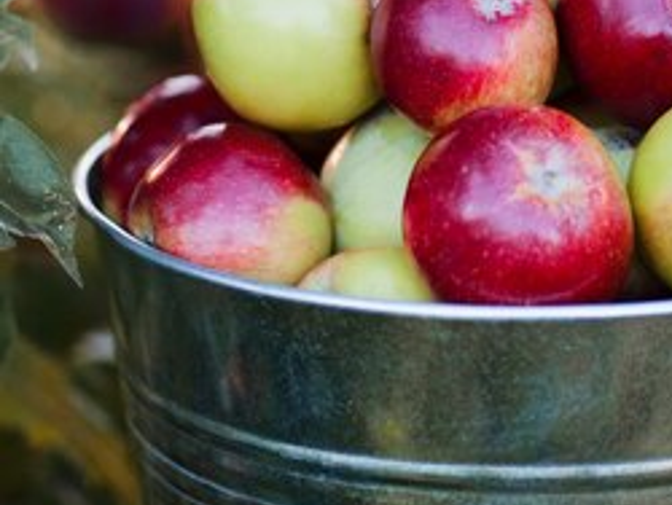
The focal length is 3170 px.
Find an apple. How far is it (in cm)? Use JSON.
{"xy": [520, 210], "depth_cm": 91.3}
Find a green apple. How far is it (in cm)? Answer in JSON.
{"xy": [288, 22], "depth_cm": 98.3}
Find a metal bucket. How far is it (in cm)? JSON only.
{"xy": [568, 441], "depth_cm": 91.5}
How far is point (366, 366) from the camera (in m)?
0.91
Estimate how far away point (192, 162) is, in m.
0.97
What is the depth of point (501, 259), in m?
0.92
